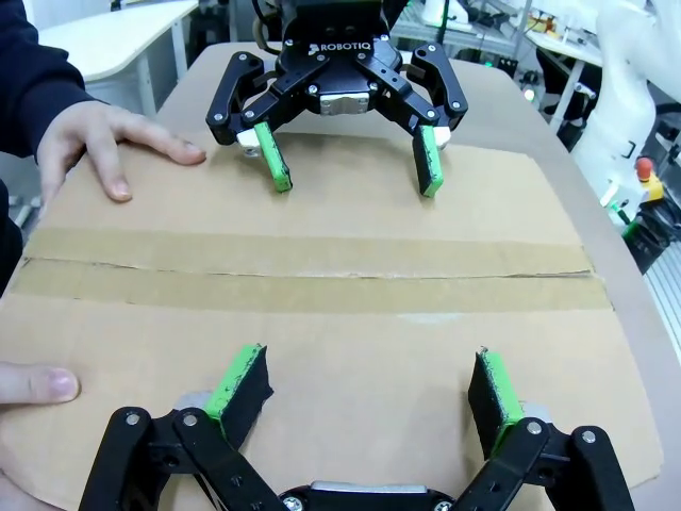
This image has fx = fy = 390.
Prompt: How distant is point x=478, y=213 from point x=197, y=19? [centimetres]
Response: 273.7 centimetres.

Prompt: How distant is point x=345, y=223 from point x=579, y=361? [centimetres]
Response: 14.2 centimetres.

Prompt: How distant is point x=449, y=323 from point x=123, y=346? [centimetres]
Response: 14.8 centimetres.

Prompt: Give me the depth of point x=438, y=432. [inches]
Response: 5.4 inches.

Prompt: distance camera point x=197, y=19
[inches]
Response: 84.8 inches.

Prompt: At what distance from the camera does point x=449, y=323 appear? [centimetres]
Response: 17.2 centimetres.

